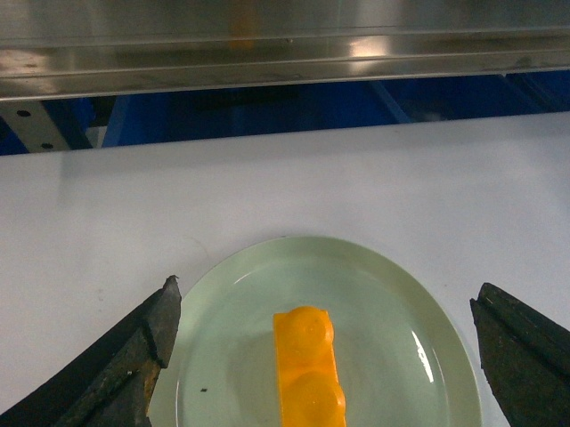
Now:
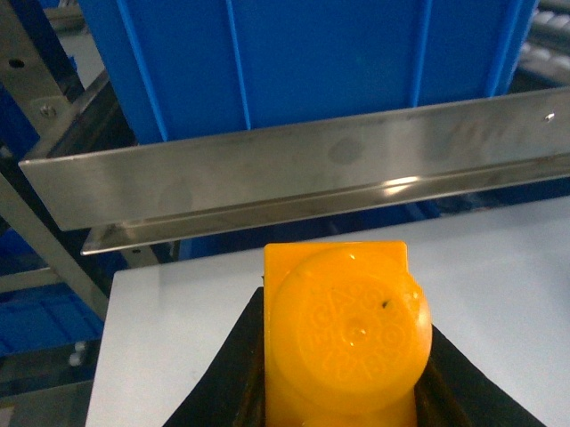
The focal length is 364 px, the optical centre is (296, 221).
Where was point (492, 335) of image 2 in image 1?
[493, 255]
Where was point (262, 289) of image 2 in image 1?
on the gripper
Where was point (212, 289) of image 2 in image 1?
[141, 185]
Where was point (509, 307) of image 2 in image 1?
[513, 224]
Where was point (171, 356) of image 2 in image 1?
[78, 265]
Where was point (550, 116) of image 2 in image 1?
out of view
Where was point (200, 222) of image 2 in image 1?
[117, 76]
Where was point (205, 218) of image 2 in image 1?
[124, 69]
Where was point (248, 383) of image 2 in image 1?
on the gripper
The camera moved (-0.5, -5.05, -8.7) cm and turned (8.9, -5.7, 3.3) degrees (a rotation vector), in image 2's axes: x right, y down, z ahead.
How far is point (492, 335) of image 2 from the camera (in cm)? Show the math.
In image 1: (493, 255)
Lens distortion: small
Corrected for the turn = (493, 255) rotated by (-8.9, 5.7, -3.3) degrees = (552, 304)
Shift in x = 552 - 492 = 60 px
Pixels from centre = 552 - 296 = 256 px
Depth = (focal length × move right - pixels from centre × move ahead) / shift = (364 × (-0.5) - 256 × (-8.7)) / 60 = (-182 - (-2227.2)) / 60 = 2045.2 / 60 = 34.1 cm
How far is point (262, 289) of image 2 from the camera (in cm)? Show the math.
In image 1: it moves with the camera, so can't triangulate
Estimated depth ≈ 8.4 cm
